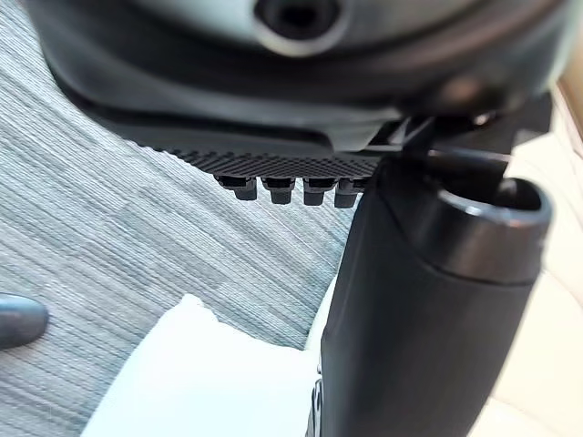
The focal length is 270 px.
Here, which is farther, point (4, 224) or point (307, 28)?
point (4, 224)

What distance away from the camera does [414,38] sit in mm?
37

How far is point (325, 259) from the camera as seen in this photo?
0.64 meters

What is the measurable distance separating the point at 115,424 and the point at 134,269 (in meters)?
0.21

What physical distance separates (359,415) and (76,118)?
0.55 m

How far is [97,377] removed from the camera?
0.36m

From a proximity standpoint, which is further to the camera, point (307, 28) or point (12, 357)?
point (12, 357)

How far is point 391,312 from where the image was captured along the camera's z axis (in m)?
0.05

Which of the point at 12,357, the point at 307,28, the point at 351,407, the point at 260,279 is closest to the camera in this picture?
the point at 307,28

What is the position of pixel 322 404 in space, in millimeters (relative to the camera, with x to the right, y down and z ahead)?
(5, 54, 85)

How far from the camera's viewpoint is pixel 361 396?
63 mm

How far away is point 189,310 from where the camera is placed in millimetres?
411

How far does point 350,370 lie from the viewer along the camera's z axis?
0.06 m

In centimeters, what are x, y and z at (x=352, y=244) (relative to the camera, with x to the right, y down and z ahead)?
(1.2, 0.3, 6.6)

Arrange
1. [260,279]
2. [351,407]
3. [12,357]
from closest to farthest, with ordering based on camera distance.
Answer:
[351,407] → [12,357] → [260,279]

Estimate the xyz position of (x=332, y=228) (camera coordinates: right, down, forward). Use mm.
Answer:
(71, -12, 672)

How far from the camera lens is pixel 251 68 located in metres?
0.04

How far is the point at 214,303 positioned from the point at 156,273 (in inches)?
4.27

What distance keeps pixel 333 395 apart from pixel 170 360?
30.3cm

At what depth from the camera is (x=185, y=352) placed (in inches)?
12.22

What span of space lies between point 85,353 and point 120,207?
0.689 feet

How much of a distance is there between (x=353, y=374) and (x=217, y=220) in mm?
479

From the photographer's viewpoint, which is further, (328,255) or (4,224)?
(328,255)
